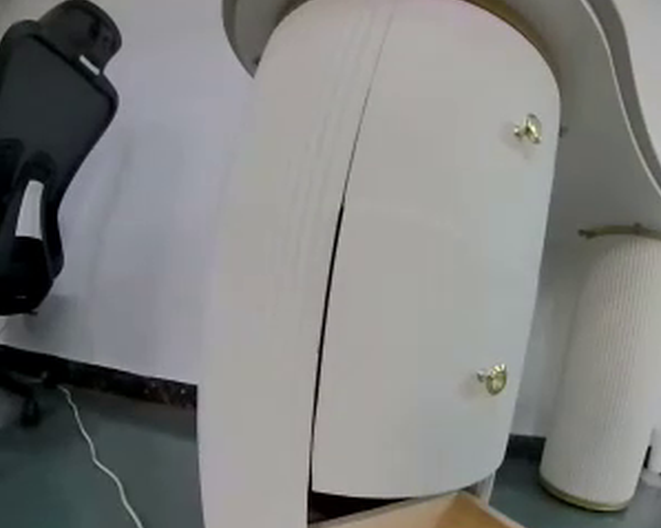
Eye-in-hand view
<question>If I'm looking through this camera, how far away is the spot at (407, 113)? Round it.</question>
<answer>10in</answer>
<question>Please compare the spot at (177, 458) and the spot at (341, 107) and say which is nearer to the camera.</question>
<answer>the spot at (341, 107)</answer>
<question>Quick sanity check: the spot at (467, 389) more than 20in out from the camera? Yes or no?</question>
<answer>no</answer>
<question>How much distance separates the camera from the spot at (259, 420)? Round it.</question>
<answer>10in</answer>
<question>What's the camera's distance to the spot at (553, 142)? Round it.</question>
<answer>13in</answer>
<question>Camera distance of the spot at (509, 502)? Round it.</question>
<answer>22in</answer>
<question>What is the distance between the spot at (177, 458) and the spot at (553, 142), measured point to point? Round it.</question>
<answer>38in</answer>
<question>Distance between the spot at (467, 389) and the spot at (509, 502) please
Round it.</question>
<answer>24in</answer>
